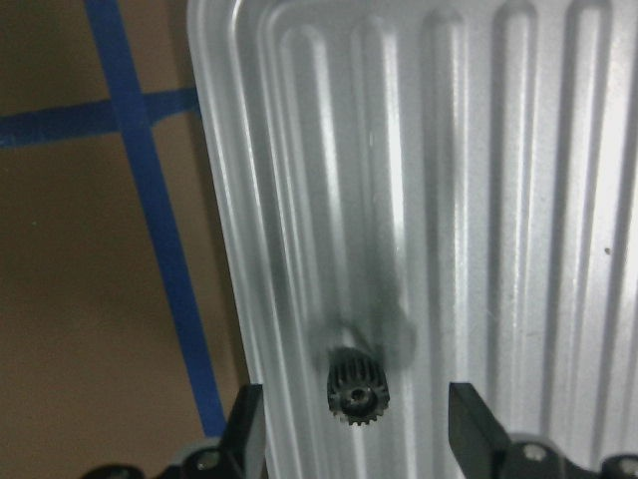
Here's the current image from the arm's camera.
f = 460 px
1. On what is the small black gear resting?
The small black gear is resting on a ribbed, silver-coloured tray.
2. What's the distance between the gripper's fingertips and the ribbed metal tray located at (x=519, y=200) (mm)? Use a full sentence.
Measured at the fingertips, my distance to the ribbed metal tray located at (x=519, y=200) is 88 mm.
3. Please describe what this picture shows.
The picture shows a view from above of a small dark toothed part on a ridged silvery surface, with a brown surface marked by crossing blue strips to the left and two dark gripper fingers at the lower edge.
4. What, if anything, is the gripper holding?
The gripper is not holding anything, as its fingers are open and there is nothing between their tips.
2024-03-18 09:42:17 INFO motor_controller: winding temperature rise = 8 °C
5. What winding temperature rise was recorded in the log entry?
The recorded winding temperature rise was 8 °C.
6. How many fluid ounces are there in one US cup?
There are 8 US fluid ounces in one US cup.
